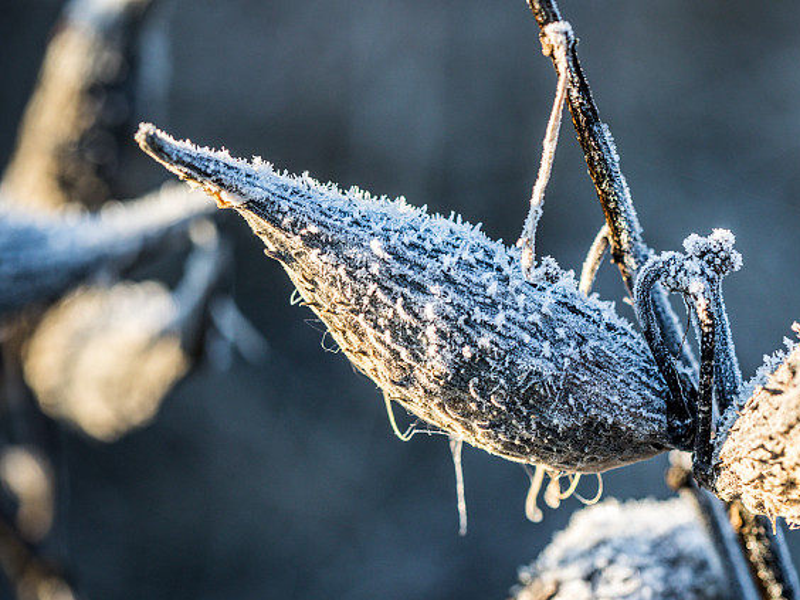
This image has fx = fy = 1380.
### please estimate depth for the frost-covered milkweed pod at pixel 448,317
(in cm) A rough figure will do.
20 centimetres or so.

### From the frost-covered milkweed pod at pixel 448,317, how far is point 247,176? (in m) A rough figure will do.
Estimated: 0.04 metres.

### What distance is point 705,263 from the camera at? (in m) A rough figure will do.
0.20 metres or so.

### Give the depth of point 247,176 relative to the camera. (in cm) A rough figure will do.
I'd say 20 centimetres.

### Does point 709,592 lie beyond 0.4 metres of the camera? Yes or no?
no

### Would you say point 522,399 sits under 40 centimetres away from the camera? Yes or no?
yes

